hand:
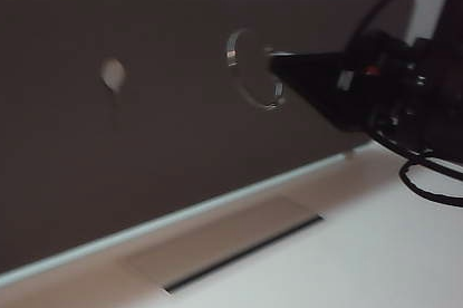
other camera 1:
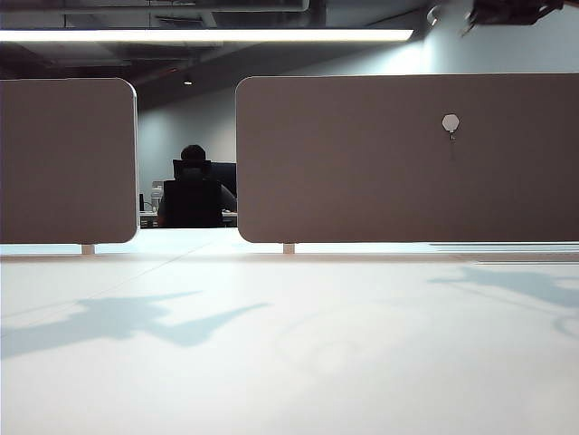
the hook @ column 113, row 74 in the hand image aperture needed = 0.037 meters.
